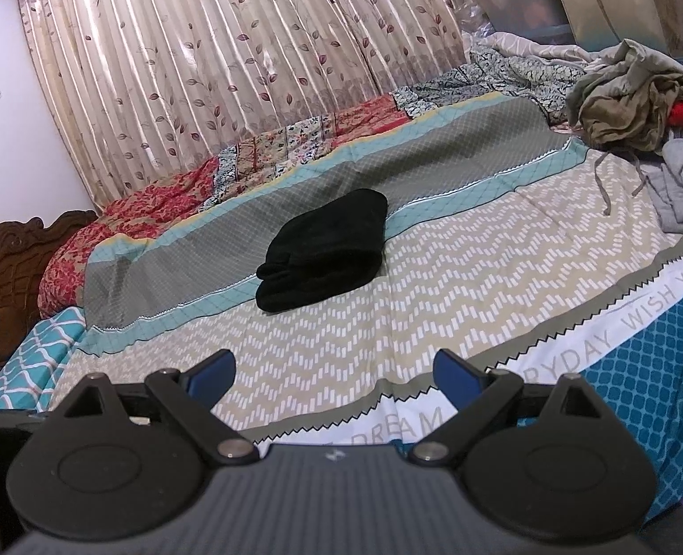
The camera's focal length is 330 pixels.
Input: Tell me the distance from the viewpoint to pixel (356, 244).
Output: roughly 474 mm
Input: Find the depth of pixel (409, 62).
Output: roughly 1296 mm
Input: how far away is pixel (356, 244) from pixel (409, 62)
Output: roughly 1290 mm
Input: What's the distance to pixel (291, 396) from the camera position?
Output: roughly 351 mm
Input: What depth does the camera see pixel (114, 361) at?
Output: roughly 634 mm
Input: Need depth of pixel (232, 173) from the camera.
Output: roughly 1144 mm
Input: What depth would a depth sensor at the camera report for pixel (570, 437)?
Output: roughly 52 mm
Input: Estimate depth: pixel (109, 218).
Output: roughly 1133 mm
